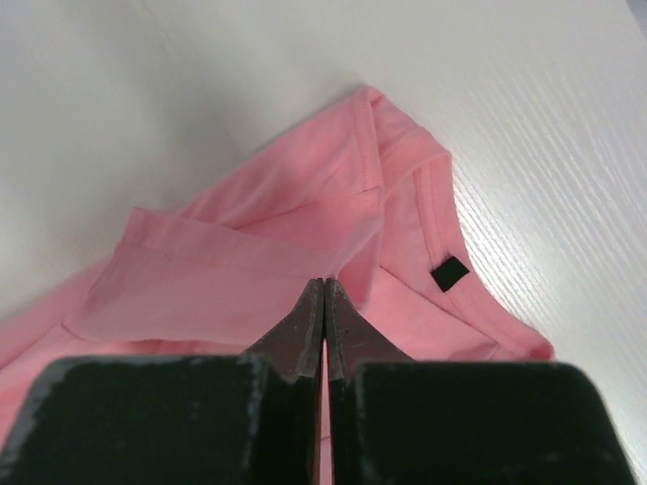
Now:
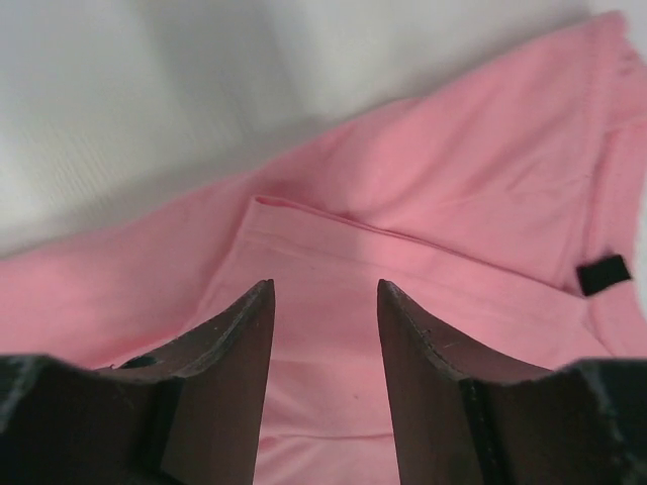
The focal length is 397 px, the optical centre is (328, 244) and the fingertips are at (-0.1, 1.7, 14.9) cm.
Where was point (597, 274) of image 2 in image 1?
[445, 273]
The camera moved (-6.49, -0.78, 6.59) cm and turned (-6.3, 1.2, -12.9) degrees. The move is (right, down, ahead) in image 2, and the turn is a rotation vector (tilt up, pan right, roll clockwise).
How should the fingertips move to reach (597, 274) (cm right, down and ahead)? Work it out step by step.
Same point in image 1: (445, 273)
Lens distortion: small
Without the rotation = (445, 273) rotated by (6.3, -1.2, 12.9) degrees = (431, 254)
Parallax in x = 431 - 597 = -166 px
Pixels from centre = 431 - 328 = 103 px
Depth = (focal length · move right - pixels from centre · move ahead) / parallax = (397 · (-6.49) - 103 · 6.59) / (-166) = (-2576.53 - 678.77) / (-166) = -3255.3 / (-166) = 19.6 cm
Right of the camera ≈ 13.5 cm
Down from the camera ≈ 1.5 cm
From the fingertips = (right, down, depth) - fingertips = (13.5, 1.5, 19.6) - (-0.1, 1.7, 14.9) = (13.6, -0.2, 4.7) cm
Between the fingers? no
